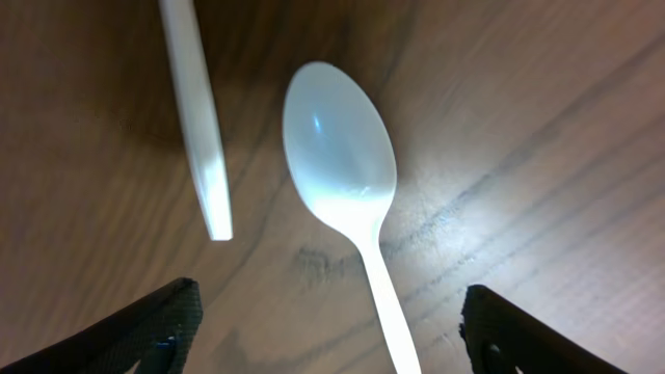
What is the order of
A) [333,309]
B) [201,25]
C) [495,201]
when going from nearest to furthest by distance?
[201,25]
[495,201]
[333,309]

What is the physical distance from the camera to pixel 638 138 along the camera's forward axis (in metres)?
0.119

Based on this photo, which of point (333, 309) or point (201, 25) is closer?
point (201, 25)

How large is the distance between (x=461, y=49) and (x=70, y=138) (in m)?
0.140

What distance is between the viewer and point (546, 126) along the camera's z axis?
0.118m

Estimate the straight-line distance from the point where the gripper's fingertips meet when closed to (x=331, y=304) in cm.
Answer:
5.9

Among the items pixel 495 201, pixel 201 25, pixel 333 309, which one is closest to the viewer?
pixel 201 25

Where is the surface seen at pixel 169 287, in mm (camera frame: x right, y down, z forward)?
(-42, 27, 87)

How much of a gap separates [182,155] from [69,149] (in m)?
0.042

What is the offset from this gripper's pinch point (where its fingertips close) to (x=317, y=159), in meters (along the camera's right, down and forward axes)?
(-0.004, -0.044, 0.027)

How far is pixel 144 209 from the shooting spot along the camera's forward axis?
13.3 cm

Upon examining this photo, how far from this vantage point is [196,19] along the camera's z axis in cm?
10.6

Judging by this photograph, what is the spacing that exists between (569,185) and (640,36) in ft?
0.170

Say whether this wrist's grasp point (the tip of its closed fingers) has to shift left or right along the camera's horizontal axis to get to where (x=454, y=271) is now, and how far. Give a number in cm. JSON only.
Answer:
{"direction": "right", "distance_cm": 5.3}

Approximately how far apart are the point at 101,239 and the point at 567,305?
204mm

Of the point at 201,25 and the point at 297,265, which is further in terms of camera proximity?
the point at 297,265

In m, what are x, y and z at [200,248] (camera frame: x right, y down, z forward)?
(-0.054, 0.026, 0.140)

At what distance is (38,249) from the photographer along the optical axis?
0.463ft

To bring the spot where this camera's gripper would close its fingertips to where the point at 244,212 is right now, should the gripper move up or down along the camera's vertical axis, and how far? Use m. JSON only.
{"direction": "up", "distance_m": 0.024}

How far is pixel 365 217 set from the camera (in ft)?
0.431

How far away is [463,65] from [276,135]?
6.7 centimetres

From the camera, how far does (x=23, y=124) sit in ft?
0.393

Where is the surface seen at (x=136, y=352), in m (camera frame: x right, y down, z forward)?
(-0.041, 0.036, 0.072)

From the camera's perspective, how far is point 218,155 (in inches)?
4.81

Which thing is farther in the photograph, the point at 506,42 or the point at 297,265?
the point at 297,265

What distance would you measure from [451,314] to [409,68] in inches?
4.31

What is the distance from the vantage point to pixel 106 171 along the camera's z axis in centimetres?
12.7
